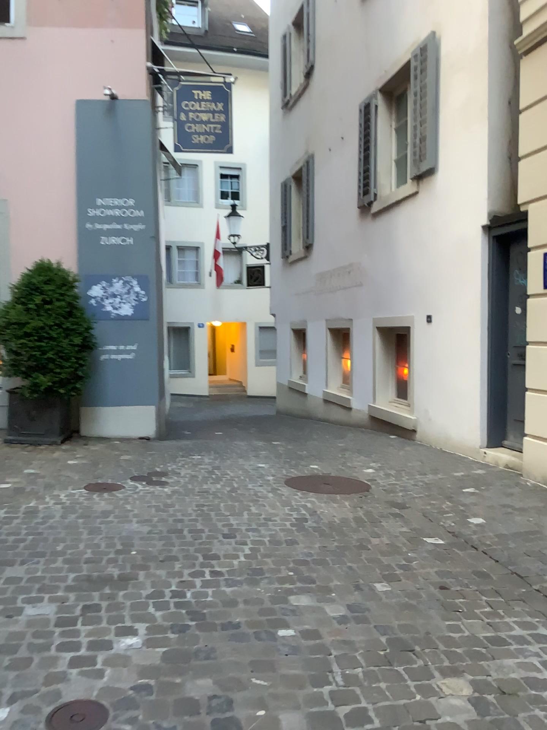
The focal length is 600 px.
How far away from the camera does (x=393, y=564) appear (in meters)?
3.15

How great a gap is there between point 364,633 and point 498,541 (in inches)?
57.2

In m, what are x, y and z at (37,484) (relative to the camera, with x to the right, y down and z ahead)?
(-1.76, 0.95, 4.51)

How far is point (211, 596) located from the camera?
2699mm

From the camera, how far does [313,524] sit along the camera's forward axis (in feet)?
12.4

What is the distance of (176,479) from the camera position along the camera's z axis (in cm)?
491

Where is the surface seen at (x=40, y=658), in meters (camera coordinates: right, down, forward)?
(-0.83, 1.07, 2.14)

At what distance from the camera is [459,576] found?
304 centimetres

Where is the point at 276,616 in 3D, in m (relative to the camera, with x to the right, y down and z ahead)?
(0.02, 1.09, 2.55)

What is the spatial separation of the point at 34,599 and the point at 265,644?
1042 mm

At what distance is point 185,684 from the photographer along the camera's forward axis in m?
2.03

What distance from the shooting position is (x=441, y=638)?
2.42 m

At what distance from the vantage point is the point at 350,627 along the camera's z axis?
2.48m

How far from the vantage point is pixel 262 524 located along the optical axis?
3.75 meters
